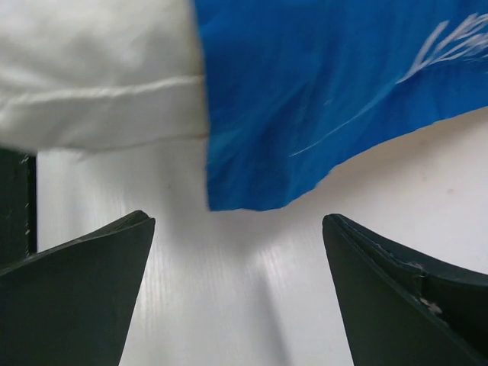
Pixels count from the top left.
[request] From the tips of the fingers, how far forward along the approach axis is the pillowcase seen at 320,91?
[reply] Along the gripper's pointing direction, the pillowcase seen at 320,91 lies ahead of the fingertips by 2.7 cm.
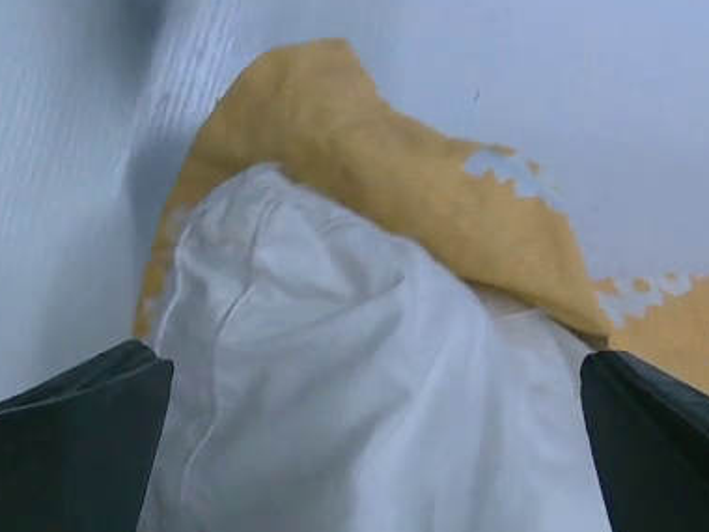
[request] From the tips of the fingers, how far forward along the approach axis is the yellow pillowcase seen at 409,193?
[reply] Along the gripper's pointing direction, the yellow pillowcase seen at 409,193 lies ahead of the fingertips by 10.7 cm.
